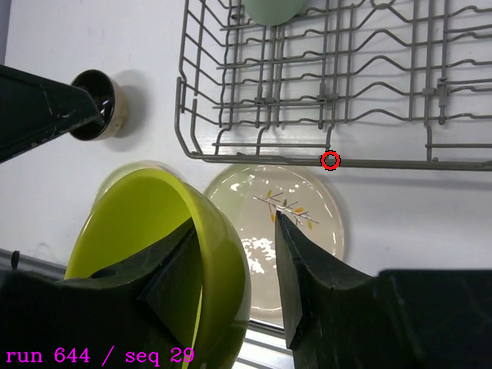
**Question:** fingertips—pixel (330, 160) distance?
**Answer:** 0.179 meters

